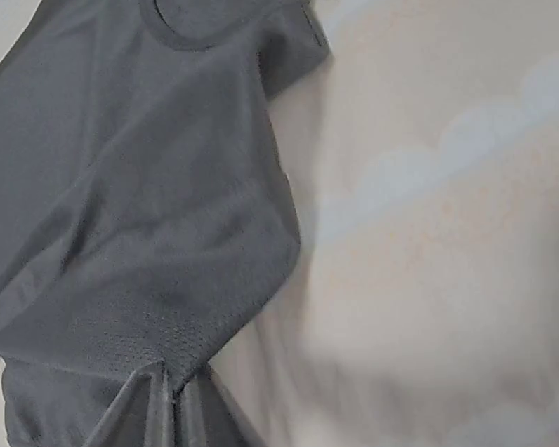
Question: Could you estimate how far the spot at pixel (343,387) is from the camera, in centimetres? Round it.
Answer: The range from the camera to the spot at pixel (343,387) is 10 cm.

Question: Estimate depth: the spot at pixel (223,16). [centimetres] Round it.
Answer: Seen from the camera, the spot at pixel (223,16) lies at a depth of 17 cm.

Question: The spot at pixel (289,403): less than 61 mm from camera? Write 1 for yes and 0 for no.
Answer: 0

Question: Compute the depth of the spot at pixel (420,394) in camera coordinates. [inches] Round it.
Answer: Relative to the camera, the spot at pixel (420,394) sits at a depth of 4 in.

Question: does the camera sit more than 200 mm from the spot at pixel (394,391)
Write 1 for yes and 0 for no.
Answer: 0

